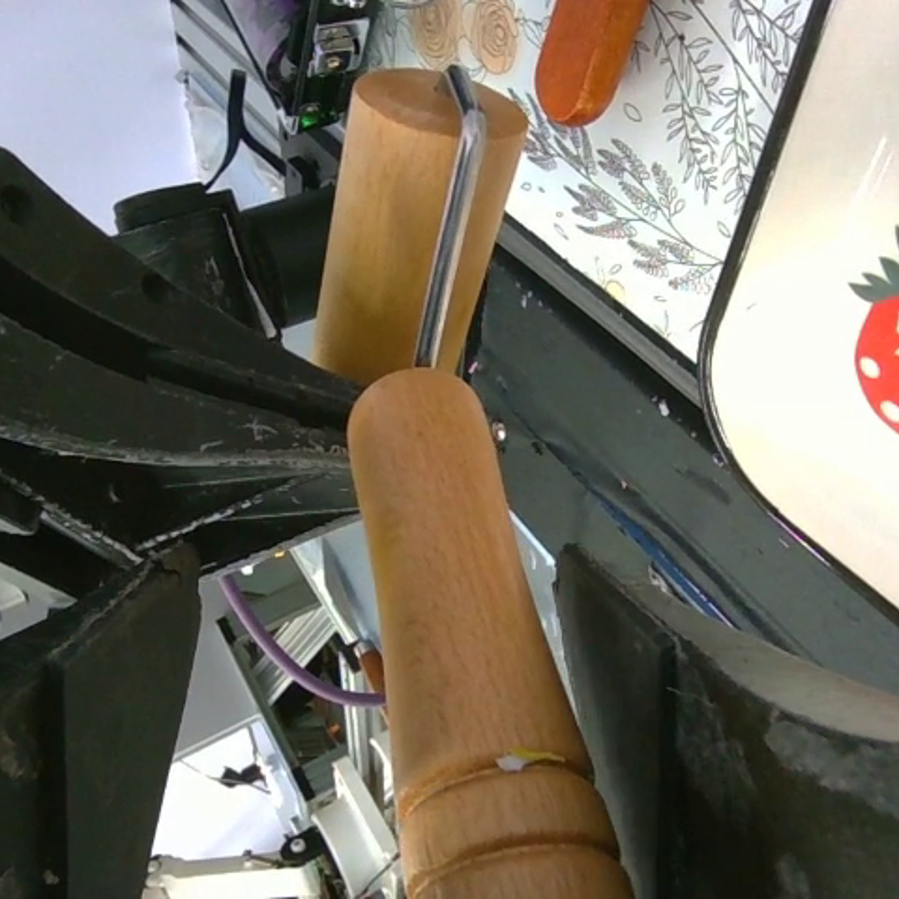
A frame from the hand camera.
How far laterally do the gripper fingers have to travel to be aligned with the wooden roller near column 399, row 150? In millimeters, please. 4 millimeters to the right
Tell me the distance from the viewpoint to the wooden roller near column 399, row 150. In millimeters, please. Approx. 170 millimeters
